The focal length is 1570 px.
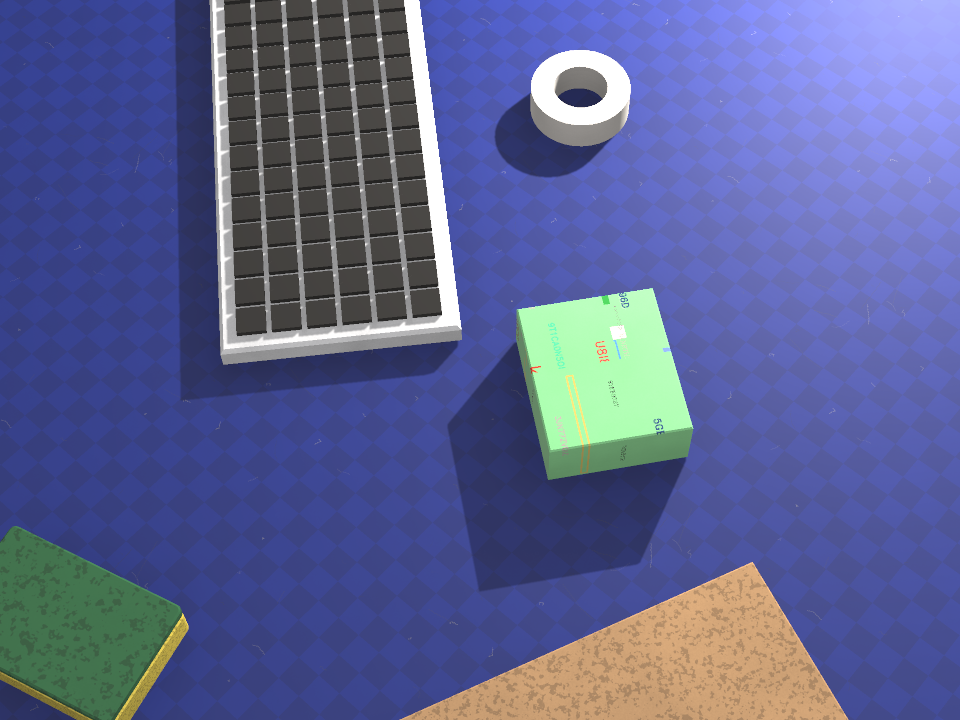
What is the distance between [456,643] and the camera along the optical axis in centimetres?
76.5

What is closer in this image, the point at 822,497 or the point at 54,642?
the point at 54,642

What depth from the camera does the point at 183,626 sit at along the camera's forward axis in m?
0.761

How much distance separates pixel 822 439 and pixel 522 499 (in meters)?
0.161

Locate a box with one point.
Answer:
(602, 384)

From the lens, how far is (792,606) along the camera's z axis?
77.2 cm

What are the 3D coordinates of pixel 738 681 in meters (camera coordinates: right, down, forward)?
(0.110, 0.137, 0.670)

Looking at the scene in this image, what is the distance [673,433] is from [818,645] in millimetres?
125

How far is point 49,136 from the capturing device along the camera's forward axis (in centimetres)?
93.9

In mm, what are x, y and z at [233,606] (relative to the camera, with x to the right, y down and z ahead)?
(-122, 122, 777)

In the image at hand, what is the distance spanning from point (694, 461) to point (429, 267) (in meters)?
0.180

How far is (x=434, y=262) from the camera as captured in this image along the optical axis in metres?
0.865

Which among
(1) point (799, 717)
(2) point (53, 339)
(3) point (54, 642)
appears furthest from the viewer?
(2) point (53, 339)

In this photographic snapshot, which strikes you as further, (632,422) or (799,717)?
(632,422)

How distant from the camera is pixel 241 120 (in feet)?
3.036

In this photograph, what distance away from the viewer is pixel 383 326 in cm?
84.7

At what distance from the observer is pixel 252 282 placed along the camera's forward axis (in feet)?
2.820

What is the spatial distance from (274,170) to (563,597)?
0.996 feet
